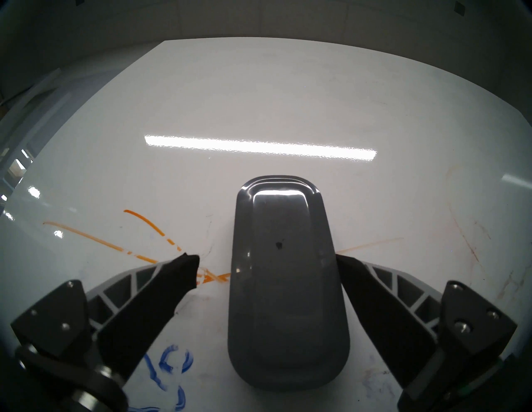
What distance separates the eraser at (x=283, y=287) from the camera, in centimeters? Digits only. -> 9.4
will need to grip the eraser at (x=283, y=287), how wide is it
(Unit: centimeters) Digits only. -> 5.4
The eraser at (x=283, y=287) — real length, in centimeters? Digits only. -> 11.4
